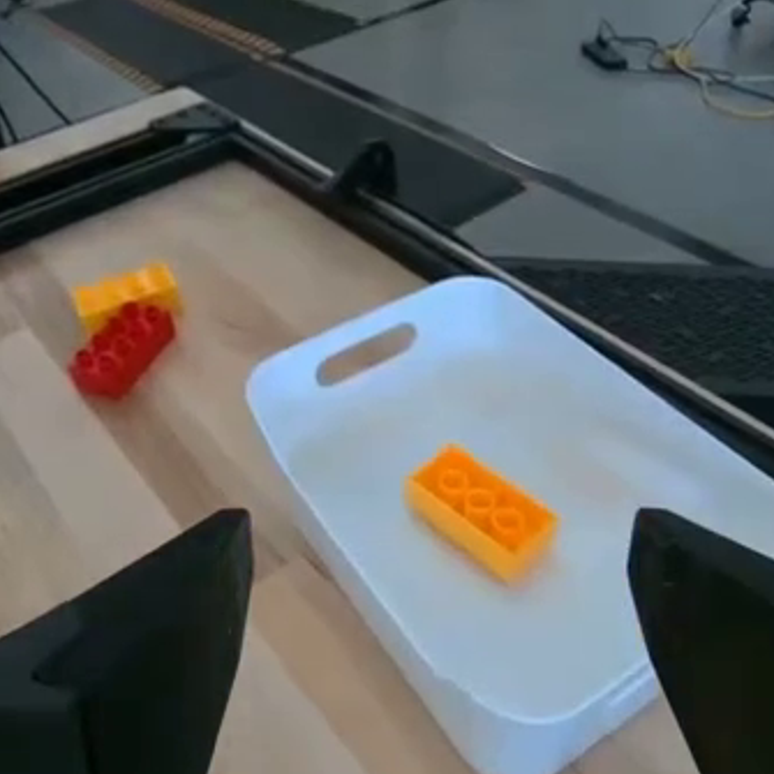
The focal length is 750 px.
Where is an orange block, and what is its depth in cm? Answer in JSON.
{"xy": [488, 516], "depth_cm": 33.6}
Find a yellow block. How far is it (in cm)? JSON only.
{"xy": [144, 285], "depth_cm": 48.4}
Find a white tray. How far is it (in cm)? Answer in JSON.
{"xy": [525, 664], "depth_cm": 30.7}
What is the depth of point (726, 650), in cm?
8.0
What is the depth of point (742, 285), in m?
0.91
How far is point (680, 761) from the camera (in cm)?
27.8
